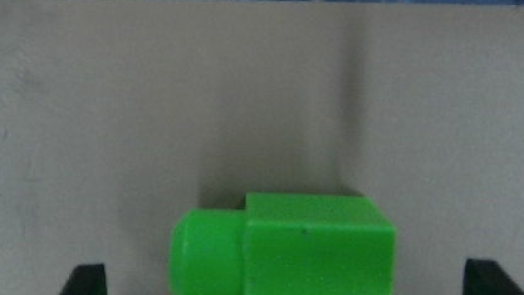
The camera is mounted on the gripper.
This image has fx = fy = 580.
Q: How much distance separates the camera from the green block at (307, 278) in cm? Round it. Digits only.
A: 15
